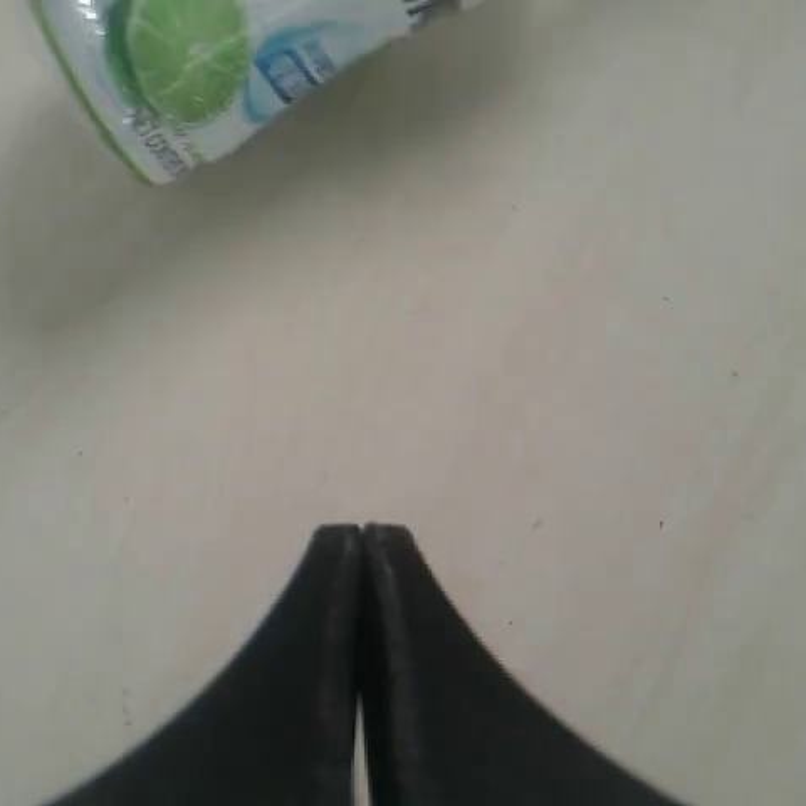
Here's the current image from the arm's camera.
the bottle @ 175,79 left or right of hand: left
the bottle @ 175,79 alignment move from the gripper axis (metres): 0.049 to the left / 0.066 up
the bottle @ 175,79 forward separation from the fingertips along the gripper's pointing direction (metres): 0.125
